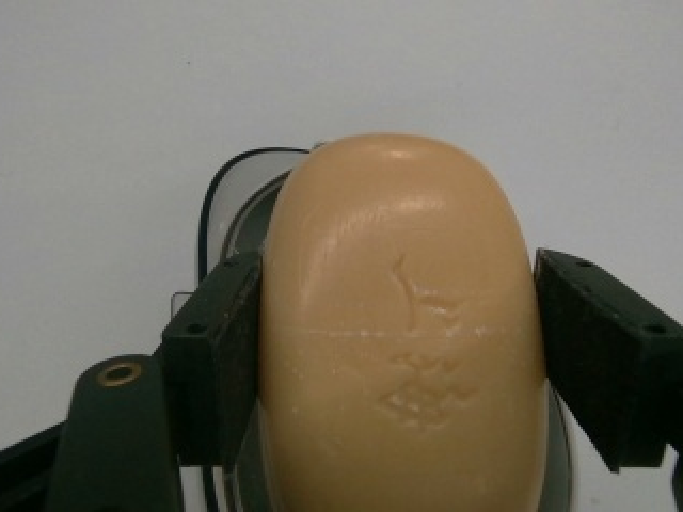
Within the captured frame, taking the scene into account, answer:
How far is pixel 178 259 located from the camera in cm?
18.5

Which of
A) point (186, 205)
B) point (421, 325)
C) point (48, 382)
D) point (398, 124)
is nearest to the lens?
point (421, 325)

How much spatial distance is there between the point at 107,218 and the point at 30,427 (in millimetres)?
82

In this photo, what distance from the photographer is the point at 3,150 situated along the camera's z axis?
0.210 meters

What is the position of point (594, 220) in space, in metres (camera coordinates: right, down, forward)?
(0.107, -0.015, 0.192)

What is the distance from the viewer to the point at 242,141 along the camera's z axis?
8.35 inches

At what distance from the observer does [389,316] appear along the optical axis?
8.2 cm

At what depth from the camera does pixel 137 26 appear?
0.249 meters

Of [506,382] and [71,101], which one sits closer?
[506,382]

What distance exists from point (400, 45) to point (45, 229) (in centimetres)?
18.8

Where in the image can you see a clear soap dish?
(225,197)

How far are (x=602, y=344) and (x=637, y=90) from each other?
0.209 m

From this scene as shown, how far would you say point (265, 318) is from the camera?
88 millimetres

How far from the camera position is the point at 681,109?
0.723 ft

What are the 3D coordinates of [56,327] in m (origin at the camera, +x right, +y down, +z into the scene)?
(-0.105, 0.026, 0.172)

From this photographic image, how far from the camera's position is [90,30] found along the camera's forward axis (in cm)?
24.8

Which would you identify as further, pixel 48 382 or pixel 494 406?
pixel 48 382

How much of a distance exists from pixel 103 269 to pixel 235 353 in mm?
130
